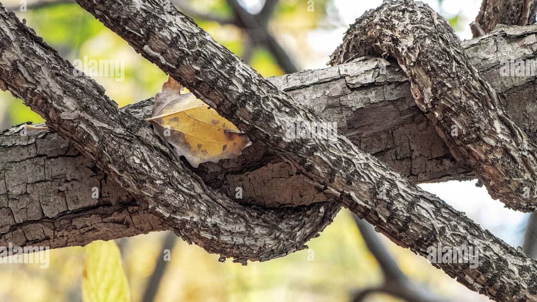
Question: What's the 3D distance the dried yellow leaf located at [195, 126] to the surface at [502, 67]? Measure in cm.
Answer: About 20 cm.

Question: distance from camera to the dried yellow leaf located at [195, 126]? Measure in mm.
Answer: About 463 mm.

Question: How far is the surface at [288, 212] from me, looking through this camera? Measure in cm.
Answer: About 49 cm.

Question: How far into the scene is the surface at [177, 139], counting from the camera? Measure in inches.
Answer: About 18 in.

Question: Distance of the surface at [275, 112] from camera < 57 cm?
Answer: Yes.

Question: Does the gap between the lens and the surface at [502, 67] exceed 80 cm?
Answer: No.

